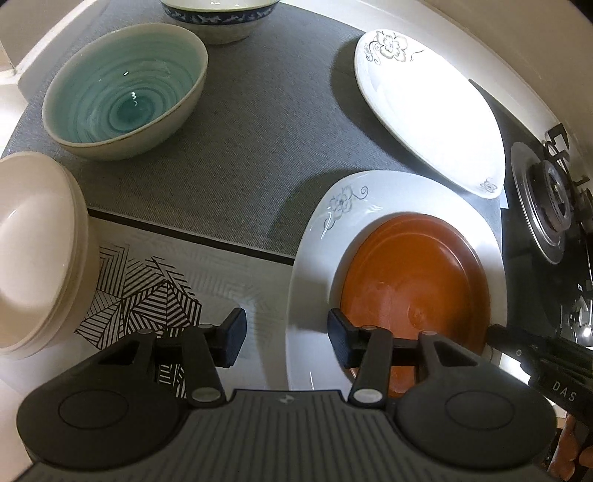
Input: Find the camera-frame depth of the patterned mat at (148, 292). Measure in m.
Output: 0.154 meters
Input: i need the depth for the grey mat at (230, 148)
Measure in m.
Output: 0.187 meters
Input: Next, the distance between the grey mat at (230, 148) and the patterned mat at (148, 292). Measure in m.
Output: 0.114 meters
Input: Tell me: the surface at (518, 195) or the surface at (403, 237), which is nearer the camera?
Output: the surface at (403, 237)
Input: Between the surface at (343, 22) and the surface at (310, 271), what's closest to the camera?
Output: the surface at (310, 271)
